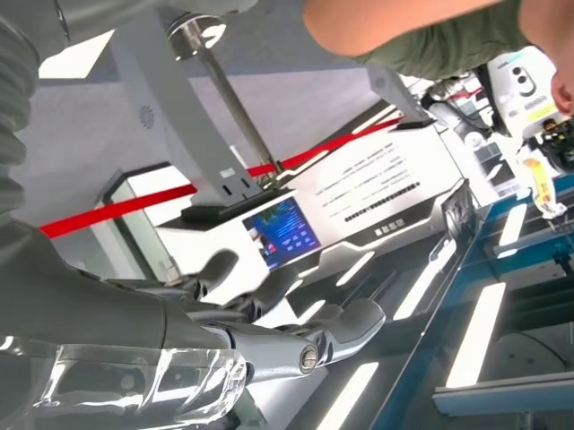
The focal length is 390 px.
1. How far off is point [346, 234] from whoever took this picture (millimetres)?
6769
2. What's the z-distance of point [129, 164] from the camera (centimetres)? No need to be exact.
328
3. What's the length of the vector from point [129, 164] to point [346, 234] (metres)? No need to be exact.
4.30
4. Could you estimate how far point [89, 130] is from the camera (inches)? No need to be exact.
98
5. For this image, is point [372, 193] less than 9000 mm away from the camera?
yep
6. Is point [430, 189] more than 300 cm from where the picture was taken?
yep
